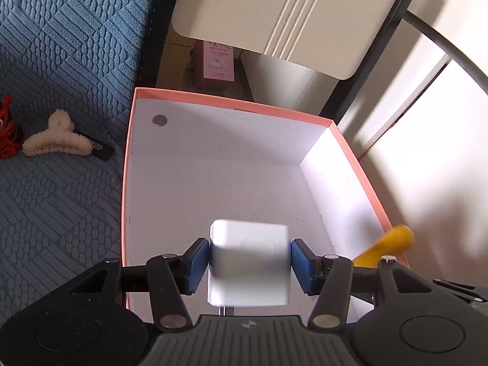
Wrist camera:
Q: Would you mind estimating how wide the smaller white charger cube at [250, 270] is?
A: 4.3 centimeters
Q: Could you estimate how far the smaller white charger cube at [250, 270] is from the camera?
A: 13.4 centimeters
